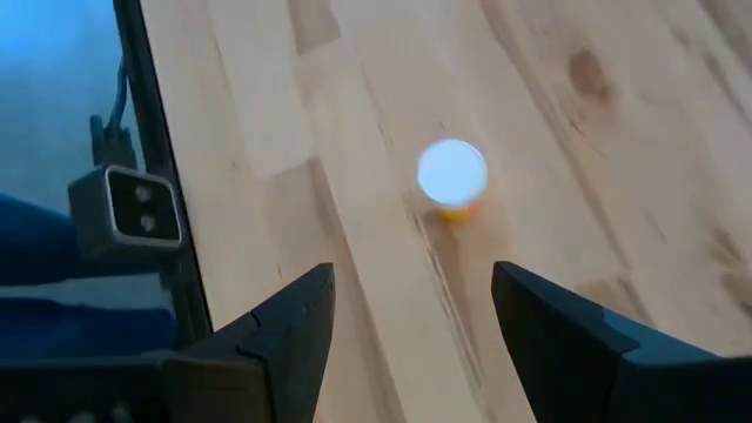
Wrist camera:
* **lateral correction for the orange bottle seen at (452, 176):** right
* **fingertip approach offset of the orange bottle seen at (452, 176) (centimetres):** 5
